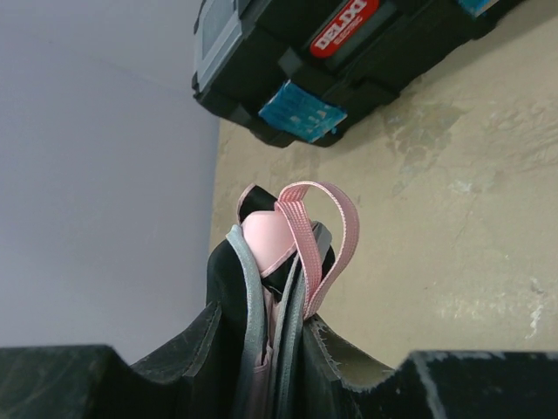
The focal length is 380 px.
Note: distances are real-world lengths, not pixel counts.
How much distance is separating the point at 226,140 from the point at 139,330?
0.462 meters

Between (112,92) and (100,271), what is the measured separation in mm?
392

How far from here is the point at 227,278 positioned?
120 millimetres

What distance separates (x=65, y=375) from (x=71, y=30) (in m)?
0.866

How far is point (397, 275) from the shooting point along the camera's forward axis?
1.390ft

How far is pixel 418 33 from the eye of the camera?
1.157 ft

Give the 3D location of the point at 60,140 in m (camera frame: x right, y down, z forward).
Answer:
(-0.444, -0.139, 0.754)

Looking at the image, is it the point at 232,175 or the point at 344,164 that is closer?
the point at 344,164

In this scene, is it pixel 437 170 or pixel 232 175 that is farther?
pixel 232 175

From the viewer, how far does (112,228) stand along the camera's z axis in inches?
30.81

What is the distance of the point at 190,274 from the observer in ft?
2.816

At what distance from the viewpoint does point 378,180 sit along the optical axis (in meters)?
0.470

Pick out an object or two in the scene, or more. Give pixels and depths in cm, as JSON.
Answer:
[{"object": "toolbox", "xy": [329, 52], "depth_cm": 37.4}, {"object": "black case", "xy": [228, 287], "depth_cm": 11.8}, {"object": "pale pink umbrella", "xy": [269, 235], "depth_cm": 12.3}]

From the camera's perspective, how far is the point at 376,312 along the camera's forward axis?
0.439m

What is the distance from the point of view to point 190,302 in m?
0.848

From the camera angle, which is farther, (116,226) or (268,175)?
(116,226)

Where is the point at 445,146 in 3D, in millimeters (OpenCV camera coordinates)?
(173, -66, 400)

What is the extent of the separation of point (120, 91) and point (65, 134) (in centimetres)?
15.8
